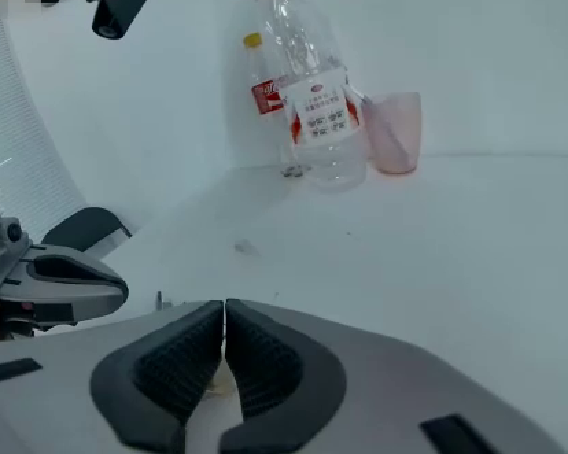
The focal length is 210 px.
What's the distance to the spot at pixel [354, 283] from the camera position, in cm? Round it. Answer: roughly 20 cm
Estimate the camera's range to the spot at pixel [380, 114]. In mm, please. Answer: roughly 252 mm
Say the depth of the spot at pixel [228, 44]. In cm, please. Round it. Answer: roughly 35 cm
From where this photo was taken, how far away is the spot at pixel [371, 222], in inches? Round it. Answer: roughly 10 in
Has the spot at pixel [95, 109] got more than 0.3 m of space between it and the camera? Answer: yep
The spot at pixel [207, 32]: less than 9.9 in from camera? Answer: nope
